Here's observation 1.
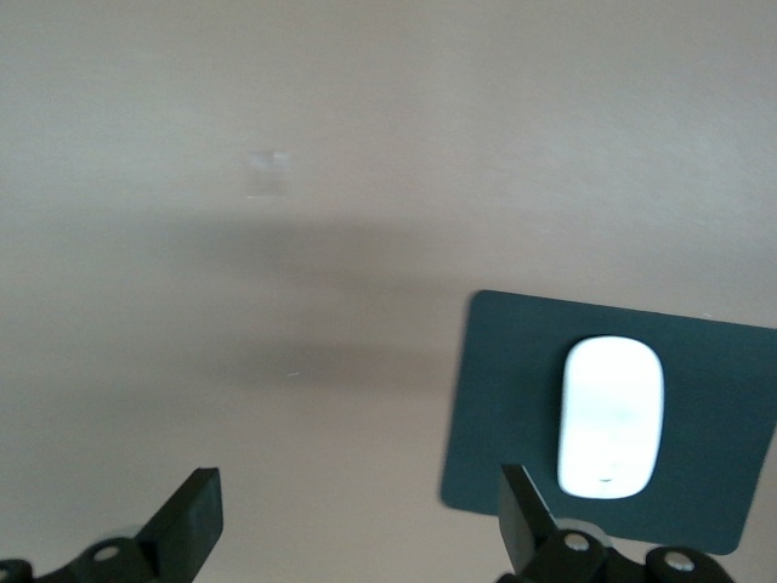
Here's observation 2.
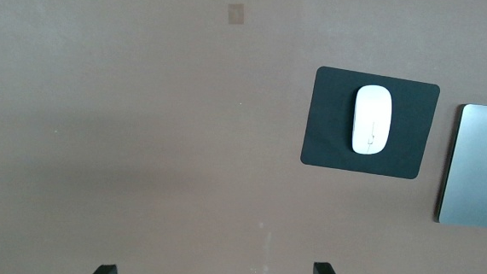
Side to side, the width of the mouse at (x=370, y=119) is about 6.1 centimeters.
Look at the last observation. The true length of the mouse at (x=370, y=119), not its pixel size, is 11.0 centimeters.
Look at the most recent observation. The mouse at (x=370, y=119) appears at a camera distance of 52.4 centimeters.
